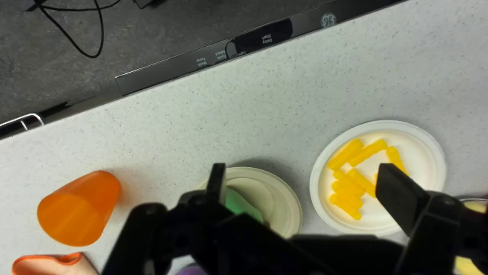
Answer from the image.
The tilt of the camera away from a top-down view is 21°.
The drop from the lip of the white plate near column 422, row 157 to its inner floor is 1.4 cm.
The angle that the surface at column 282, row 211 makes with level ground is 58°.
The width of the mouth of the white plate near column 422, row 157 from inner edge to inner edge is 15.8 cm.
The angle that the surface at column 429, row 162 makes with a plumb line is 51°.
